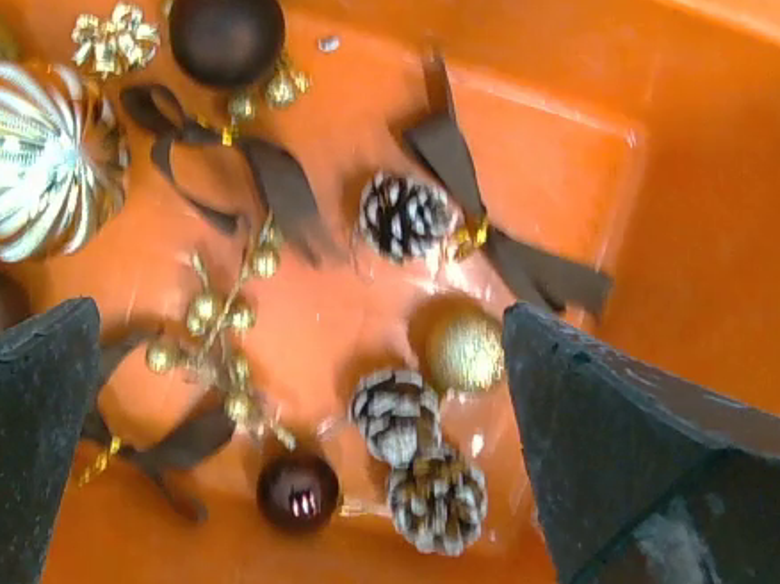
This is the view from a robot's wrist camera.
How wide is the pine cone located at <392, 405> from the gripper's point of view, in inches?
Around 1.4 in across.
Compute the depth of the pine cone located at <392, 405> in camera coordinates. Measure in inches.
It's 11.5 in away.
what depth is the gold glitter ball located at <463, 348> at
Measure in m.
Its depth is about 0.292 m.
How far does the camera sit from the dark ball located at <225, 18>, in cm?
The camera is 26.2 cm from the dark ball located at <225, 18>.
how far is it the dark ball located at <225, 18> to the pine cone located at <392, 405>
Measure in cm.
The distance is about 17.1 cm.
